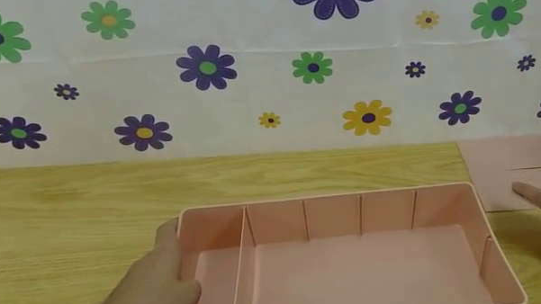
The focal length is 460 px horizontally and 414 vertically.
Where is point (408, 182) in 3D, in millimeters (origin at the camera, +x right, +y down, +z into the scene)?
(183, 46, 600)

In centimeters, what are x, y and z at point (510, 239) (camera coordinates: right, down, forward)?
(27.3, 11.4, 49.9)

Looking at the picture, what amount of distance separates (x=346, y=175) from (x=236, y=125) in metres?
0.169

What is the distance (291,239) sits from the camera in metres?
0.540

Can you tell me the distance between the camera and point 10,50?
57.9cm

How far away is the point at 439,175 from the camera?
1.974 feet

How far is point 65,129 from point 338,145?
1.177 ft

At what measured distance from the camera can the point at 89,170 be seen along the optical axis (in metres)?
0.704

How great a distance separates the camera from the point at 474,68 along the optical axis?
56.9cm

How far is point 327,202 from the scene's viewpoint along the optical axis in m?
0.501

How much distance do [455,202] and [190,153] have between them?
1.225 ft

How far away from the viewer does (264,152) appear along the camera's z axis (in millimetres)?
676

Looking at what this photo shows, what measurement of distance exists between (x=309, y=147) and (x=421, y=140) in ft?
0.535

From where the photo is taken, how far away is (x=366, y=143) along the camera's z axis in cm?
65.8

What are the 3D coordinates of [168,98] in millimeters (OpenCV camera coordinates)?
(-128, -78, 629)

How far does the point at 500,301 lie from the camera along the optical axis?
1.446ft

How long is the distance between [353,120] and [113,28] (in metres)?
0.319
